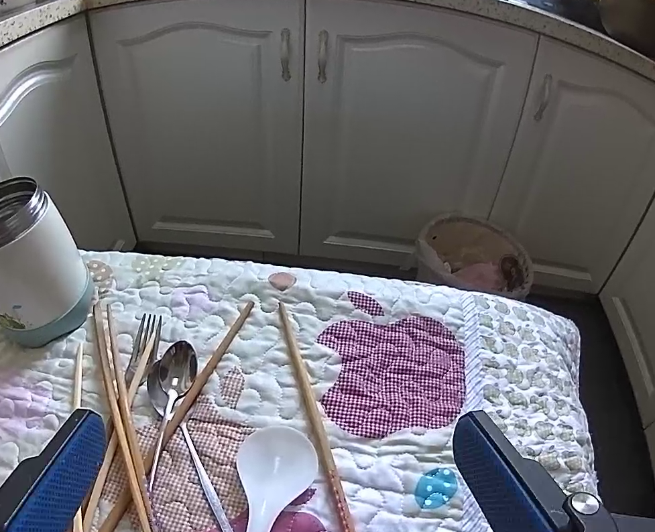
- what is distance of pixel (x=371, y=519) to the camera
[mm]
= 233
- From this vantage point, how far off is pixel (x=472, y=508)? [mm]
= 241
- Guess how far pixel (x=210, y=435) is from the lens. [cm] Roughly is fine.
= 27
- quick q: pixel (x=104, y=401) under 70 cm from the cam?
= Yes
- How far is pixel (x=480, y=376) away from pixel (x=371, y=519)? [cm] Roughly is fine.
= 15
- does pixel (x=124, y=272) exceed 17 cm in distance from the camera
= Yes
